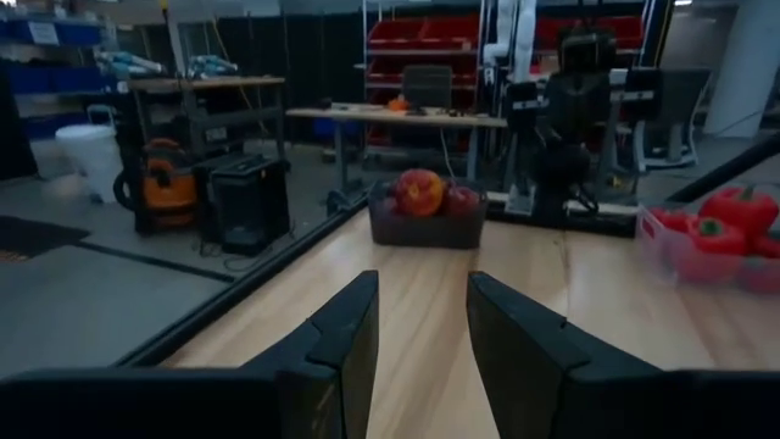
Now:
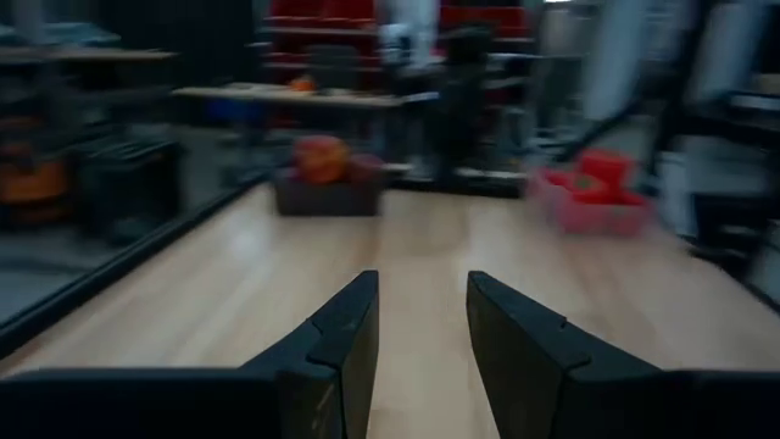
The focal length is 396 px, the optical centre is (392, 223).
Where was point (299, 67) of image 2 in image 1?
[396, 87]
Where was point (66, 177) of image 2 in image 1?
[195, 189]
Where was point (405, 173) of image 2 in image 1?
[503, 205]
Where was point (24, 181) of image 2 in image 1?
[165, 191]
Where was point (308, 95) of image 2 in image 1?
[405, 115]
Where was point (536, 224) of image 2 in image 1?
[649, 269]
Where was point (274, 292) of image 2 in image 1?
hidden
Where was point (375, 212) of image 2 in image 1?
[472, 246]
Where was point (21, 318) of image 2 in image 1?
[172, 330]
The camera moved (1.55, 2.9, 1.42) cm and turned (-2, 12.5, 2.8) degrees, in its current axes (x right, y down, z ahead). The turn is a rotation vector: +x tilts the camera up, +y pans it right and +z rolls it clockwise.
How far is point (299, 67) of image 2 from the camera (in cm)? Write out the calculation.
Same point in image 1: (396, 87)
Lens distortion: small
Corrected for the turn = (396, 87) rotated by (2, -12.5, -2.8) degrees = (301, 70)
Disparity in y = 70 - 67 = 3 px, too small to triangulate
Depth ~ 350.9 cm
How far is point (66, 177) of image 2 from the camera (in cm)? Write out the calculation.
Same point in image 1: (195, 189)
Lens distortion: small
Corrected for the turn = (195, 189) rotated by (2, -12.5, -2.8) degrees = (69, 182)
Disparity in y = 182 - 177 = 5 px, too small to triangulate
Depth ~ 217.8 cm
